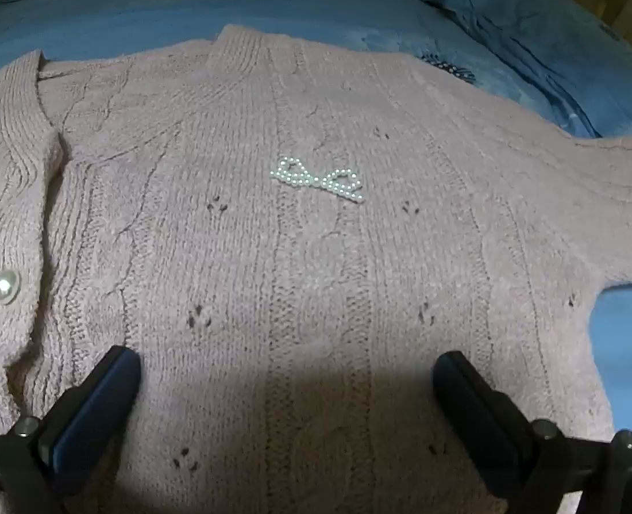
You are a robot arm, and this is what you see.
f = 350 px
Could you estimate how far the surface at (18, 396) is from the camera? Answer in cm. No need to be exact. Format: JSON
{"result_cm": 8}
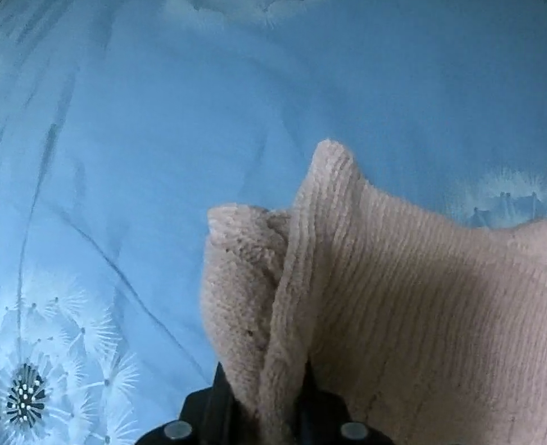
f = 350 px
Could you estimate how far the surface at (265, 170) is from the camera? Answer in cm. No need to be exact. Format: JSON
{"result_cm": 19}
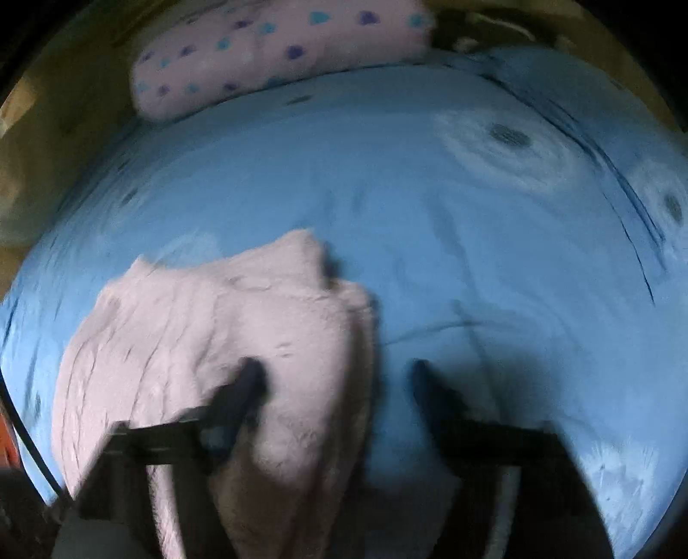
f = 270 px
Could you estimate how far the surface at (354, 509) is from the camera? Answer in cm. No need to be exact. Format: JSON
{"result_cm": 9}
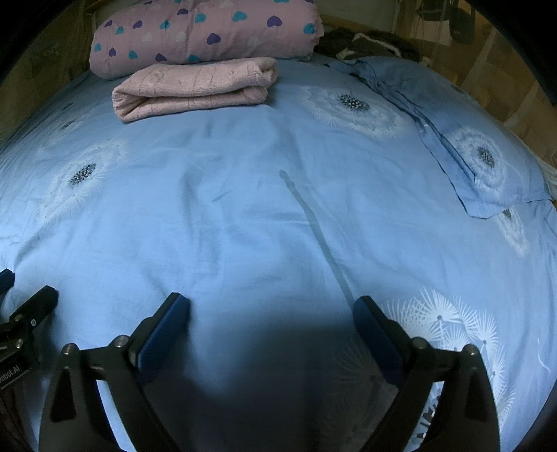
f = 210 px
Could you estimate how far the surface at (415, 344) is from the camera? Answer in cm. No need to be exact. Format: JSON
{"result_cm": 6}
